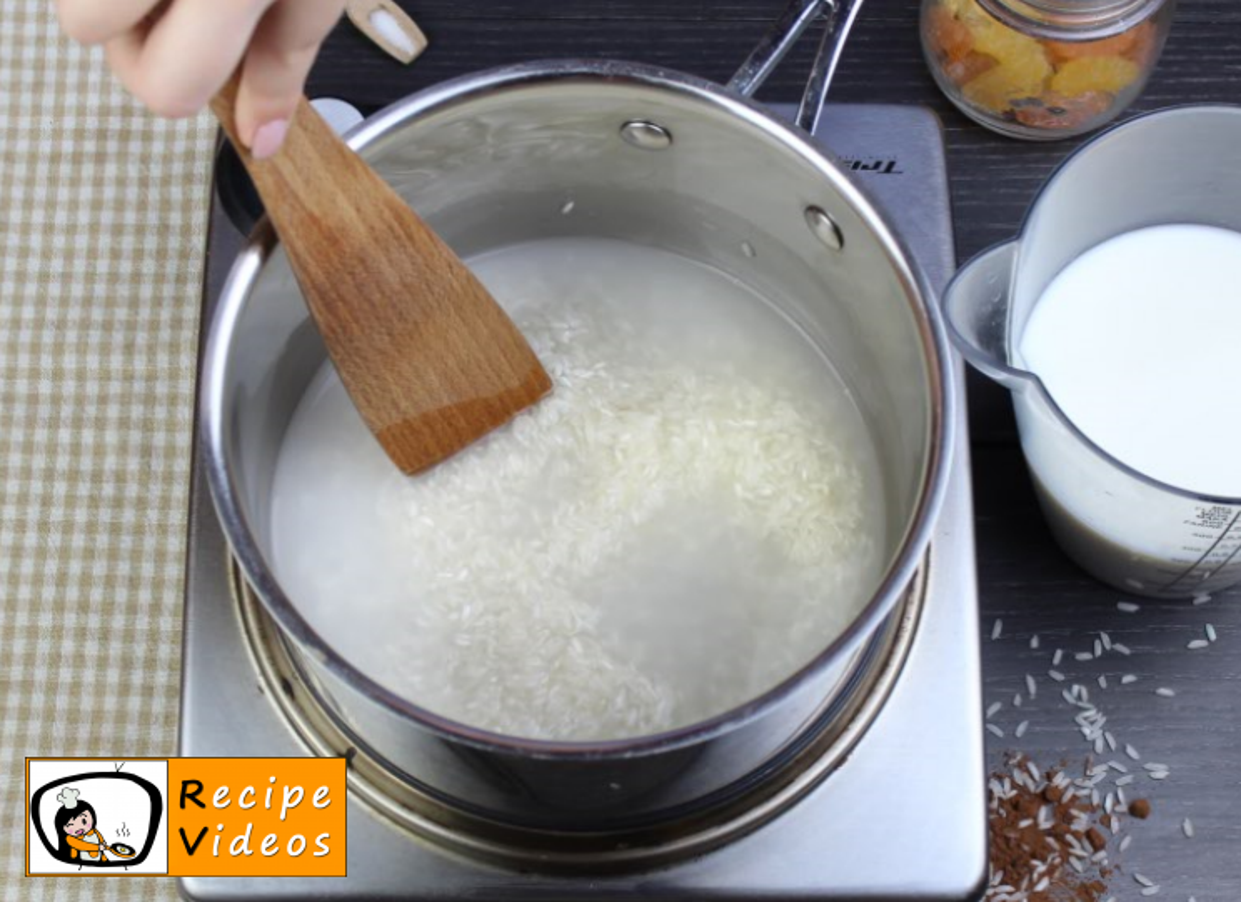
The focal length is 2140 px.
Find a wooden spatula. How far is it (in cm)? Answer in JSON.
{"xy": [389, 297], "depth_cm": 63.5}
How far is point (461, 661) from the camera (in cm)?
64.5
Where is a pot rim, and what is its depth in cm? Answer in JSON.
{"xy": [699, 727], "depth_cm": 53.8}
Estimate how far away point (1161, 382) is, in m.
0.660
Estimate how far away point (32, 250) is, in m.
0.756
